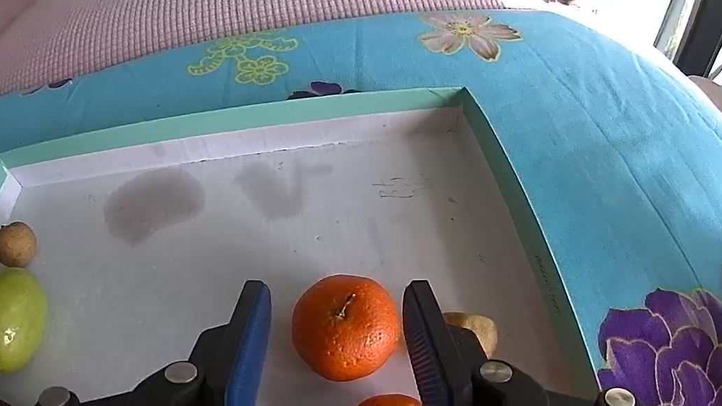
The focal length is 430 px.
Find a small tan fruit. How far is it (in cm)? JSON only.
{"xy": [12, 246], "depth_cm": 17.7}
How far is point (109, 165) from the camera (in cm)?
22.9
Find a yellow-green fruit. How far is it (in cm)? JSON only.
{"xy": [5, 325], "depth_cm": 13.6}
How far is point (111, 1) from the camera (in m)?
0.401
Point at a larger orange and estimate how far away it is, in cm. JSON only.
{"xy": [344, 321], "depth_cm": 13.7}
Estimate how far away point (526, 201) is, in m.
0.169
